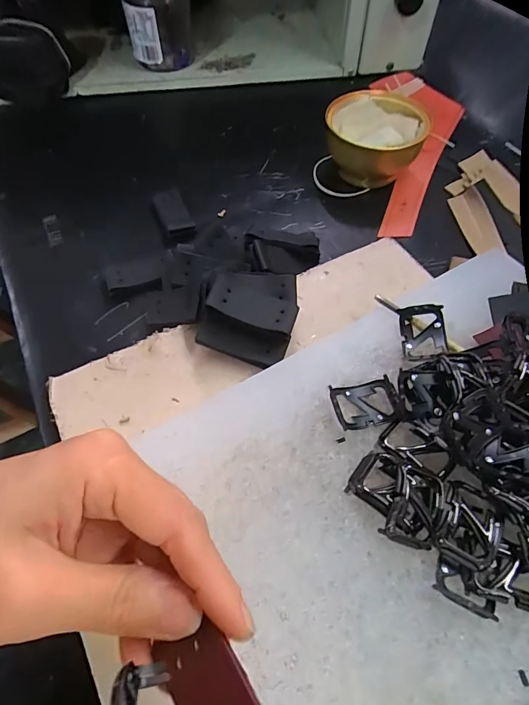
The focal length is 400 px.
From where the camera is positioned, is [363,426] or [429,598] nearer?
[429,598]

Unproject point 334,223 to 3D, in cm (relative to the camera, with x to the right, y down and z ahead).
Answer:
(7.0, -12.9, 40.3)

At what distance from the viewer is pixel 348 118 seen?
16.65 inches

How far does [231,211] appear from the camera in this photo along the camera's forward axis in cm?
40.2

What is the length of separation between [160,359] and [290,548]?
152 millimetres

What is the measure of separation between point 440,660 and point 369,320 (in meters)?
0.188

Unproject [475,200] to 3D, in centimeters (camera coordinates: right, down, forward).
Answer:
(21.0, -15.2, 40.1)

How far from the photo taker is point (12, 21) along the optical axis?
1.624 ft

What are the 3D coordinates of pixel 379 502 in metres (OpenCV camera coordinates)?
(0.058, 0.076, 0.204)

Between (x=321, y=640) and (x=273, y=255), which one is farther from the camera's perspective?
(x=273, y=255)

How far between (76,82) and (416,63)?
1.476 ft

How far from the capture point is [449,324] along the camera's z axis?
27.8 cm

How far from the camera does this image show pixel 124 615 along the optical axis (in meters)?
0.130

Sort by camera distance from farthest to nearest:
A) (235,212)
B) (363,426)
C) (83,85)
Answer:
(83,85), (235,212), (363,426)

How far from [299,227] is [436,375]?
0.214 meters

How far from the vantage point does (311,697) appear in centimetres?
17.2

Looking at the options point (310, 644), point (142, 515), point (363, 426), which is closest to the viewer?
point (142, 515)

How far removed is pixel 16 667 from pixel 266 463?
0.244 m

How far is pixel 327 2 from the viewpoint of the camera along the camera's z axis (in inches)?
24.09

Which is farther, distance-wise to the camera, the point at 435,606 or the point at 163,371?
the point at 163,371

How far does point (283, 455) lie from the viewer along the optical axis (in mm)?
228

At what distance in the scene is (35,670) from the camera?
285 millimetres

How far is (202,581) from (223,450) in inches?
3.96
